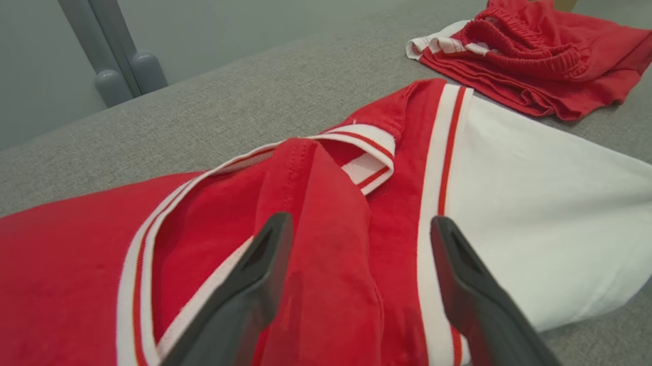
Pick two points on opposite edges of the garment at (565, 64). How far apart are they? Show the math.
Actual span ≈ 15.5 cm
Opposite edges: (445, 27), (633, 86)
Apparent span = √((633 - 445)² + (86 - 27)²) = 197 px
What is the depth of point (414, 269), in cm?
15.9
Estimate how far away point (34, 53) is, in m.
0.407
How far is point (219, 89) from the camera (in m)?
0.231
